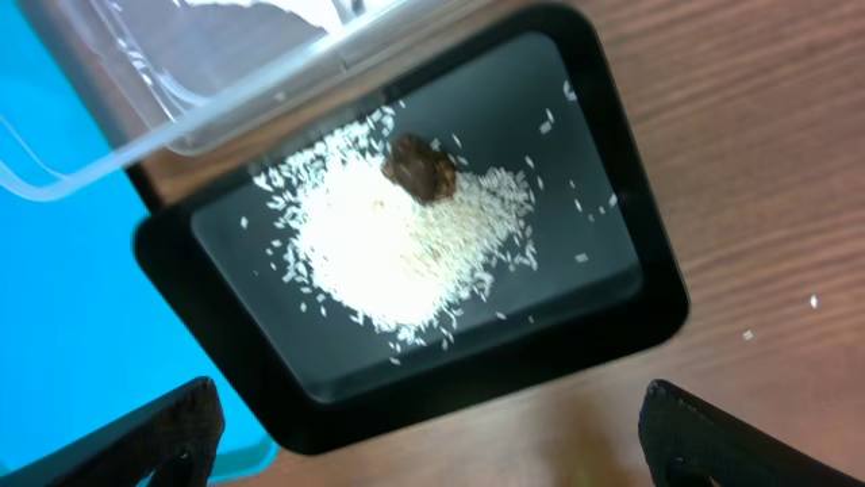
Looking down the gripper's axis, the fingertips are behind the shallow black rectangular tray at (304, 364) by 180 mm.
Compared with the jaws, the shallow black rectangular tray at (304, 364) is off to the left.
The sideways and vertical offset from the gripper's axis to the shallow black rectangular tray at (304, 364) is 91 mm to the left and 142 mm down.
